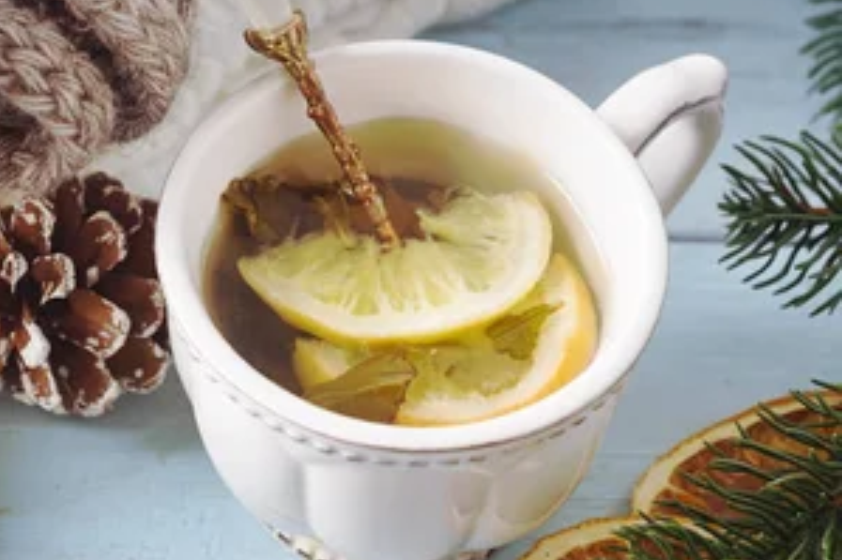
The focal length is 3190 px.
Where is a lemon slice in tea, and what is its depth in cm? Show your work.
Location: (409, 274)
Opposite edges: (257, 296), (550, 246)
Size in the image = √((550 - 257)² + (296 - 246)²) = 297 px
Actual size ≈ 5.4 cm
Depth = focal length × actual size / size in the image = 3190 × 5.4 / 297 = 58.0 cm
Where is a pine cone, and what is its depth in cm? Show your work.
Location: (63, 296)
Opposite edges: (60, 187), (71, 412)
Size in the image = √((71 - 60)² + (412 - 187)²) = 225 px
Actual size ≈ 4.3 cm
Depth = focal length × actual size / size in the image = 3190 × 4.3 / 225 = 61.0 cm
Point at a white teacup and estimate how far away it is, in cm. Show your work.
Location: (463, 465)
Opposite edges: (271, 527), (677, 60)
Size in the image = √((677 - 271)² + (527 - 60)²) = 619 px
Actual size ≈ 10.9 cm
Depth = focal length × actual size / size in the image = 3190 × 10.9 / 619 = 56.2 cm
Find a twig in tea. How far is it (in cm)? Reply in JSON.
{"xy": [297, 60], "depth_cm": 57.6}
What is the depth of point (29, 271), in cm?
60.9
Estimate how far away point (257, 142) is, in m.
0.59
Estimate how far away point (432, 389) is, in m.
0.56
